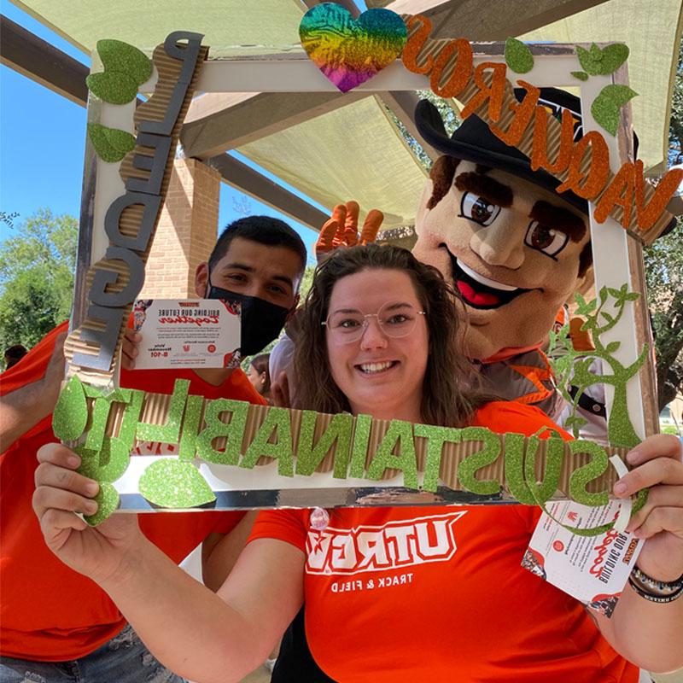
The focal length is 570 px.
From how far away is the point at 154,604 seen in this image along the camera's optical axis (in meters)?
0.67

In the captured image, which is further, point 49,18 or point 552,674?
point 49,18

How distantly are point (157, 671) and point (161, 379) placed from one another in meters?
0.65

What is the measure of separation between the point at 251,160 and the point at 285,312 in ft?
1.40

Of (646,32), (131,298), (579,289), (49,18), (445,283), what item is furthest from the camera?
(646,32)

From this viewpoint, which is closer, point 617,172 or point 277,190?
point 617,172

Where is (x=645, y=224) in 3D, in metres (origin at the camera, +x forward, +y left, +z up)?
(0.65, -0.35, 0.13)

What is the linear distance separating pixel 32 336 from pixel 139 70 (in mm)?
957

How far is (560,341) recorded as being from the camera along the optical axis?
0.65m

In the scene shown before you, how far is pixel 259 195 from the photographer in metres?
1.00

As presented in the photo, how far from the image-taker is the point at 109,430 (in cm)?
61

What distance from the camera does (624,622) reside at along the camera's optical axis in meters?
0.64

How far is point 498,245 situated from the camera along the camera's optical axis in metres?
0.93

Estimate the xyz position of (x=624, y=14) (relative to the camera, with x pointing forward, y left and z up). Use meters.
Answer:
(2.11, -1.05, 1.21)

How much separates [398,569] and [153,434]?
35 cm

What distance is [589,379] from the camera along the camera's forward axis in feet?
2.05

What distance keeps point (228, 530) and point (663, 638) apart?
0.67 m

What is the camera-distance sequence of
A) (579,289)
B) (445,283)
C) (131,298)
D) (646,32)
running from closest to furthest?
(131,298), (445,283), (579,289), (646,32)

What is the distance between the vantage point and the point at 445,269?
1021mm

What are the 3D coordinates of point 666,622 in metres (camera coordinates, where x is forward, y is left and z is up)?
(0.61, -0.35, -0.30)

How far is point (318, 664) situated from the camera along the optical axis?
80 centimetres

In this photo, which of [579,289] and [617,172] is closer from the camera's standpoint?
[617,172]

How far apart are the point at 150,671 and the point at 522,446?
32.0 inches
